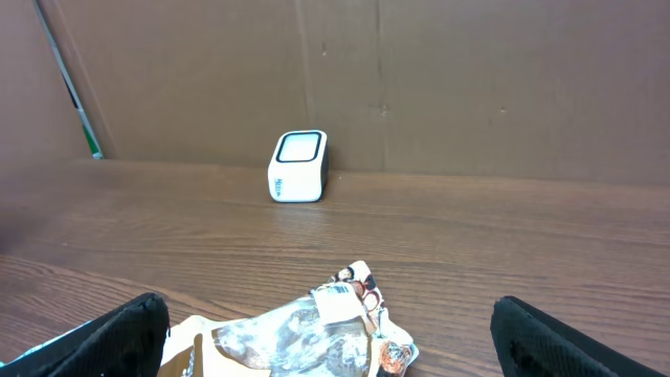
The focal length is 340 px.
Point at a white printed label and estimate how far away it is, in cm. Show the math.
Location: (338, 303)
Opposite edges: (318, 309), (357, 296)
Size in pixels = sqrt((357 - 318)^2 + (309 - 296)^2) = 41 px
Actual size: about 3.7 cm
Distance = focal length * actual size / size in pixels = 340 * 3.7 / 41 = 30.7 cm
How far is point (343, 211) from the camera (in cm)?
52.7
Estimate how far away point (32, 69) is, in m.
0.88
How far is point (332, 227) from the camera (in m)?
0.48
